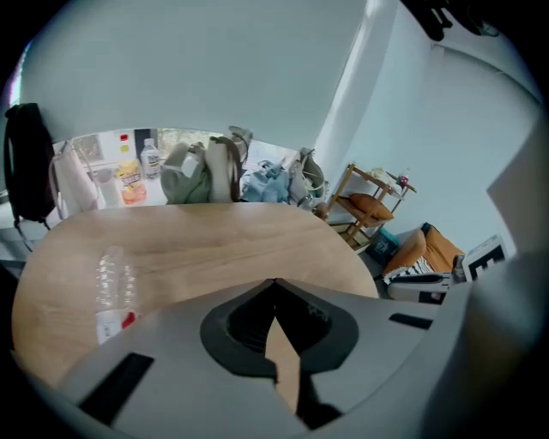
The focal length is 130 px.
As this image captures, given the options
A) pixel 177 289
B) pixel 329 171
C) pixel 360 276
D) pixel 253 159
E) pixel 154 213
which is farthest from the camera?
pixel 329 171

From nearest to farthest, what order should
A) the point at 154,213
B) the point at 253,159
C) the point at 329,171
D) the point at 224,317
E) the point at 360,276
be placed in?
the point at 224,317 → the point at 154,213 → the point at 360,276 → the point at 253,159 → the point at 329,171

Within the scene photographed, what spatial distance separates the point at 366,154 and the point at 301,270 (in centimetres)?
85.7

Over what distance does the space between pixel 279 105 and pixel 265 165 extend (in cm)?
29.7

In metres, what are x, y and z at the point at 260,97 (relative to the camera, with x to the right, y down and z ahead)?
(-0.050, -0.517, 0.436)

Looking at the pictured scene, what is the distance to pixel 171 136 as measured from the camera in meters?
0.395

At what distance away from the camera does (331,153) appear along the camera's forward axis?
67.8 centimetres

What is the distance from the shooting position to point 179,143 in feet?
1.375

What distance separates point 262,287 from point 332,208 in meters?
1.023

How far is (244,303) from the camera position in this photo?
0.069 metres

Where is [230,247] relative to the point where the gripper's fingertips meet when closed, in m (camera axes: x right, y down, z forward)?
(-0.101, 0.013, 0.170)

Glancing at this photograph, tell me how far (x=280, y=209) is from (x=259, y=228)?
0.470ft

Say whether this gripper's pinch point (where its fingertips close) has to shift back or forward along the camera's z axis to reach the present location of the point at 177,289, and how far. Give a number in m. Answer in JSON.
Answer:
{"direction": "forward", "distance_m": 0.065}

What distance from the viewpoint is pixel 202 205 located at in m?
0.356

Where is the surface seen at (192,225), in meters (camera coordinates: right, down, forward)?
(-0.196, 0.017, 0.291)

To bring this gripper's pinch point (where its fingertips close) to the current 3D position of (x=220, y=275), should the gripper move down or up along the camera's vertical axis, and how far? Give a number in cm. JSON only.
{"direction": "down", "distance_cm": 5.5}

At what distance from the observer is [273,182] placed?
0.527 metres

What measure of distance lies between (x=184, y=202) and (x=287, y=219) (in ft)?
1.094

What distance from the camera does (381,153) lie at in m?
0.748

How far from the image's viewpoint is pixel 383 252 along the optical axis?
1088 mm

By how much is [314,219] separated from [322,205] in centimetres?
17.3

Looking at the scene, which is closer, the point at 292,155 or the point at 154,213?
the point at 154,213

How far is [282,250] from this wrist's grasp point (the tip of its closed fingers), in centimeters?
21.2

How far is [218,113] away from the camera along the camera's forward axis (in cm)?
41.7

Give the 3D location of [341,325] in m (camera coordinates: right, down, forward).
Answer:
(0.032, 0.050, 0.046)

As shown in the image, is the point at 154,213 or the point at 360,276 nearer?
the point at 154,213

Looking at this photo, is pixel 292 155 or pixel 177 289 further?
pixel 292 155
